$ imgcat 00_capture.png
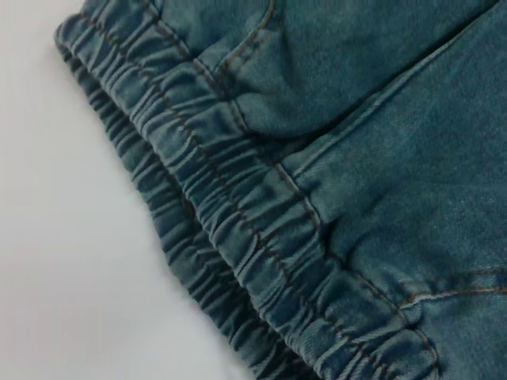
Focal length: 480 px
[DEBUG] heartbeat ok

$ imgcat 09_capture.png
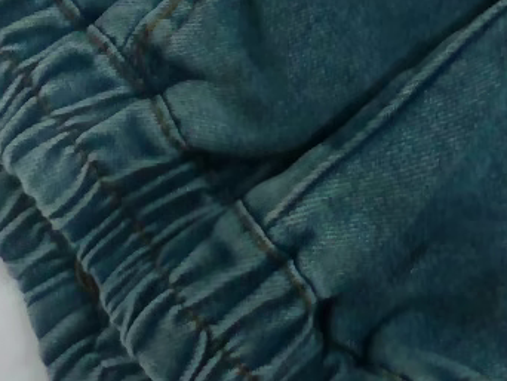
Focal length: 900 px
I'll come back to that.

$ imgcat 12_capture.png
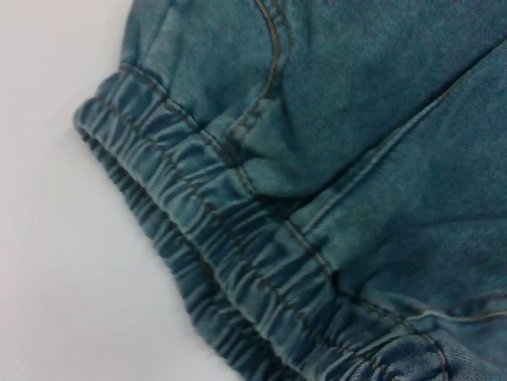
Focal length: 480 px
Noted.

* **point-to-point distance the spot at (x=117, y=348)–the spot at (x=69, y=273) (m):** 0.049
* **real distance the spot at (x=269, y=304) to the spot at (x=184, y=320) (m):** 0.046
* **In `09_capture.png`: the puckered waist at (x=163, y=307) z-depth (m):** 0.241
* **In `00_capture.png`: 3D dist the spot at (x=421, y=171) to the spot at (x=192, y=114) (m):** 0.116
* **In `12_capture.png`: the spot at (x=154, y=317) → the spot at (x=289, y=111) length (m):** 0.131
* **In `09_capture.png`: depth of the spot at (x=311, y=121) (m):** 0.252
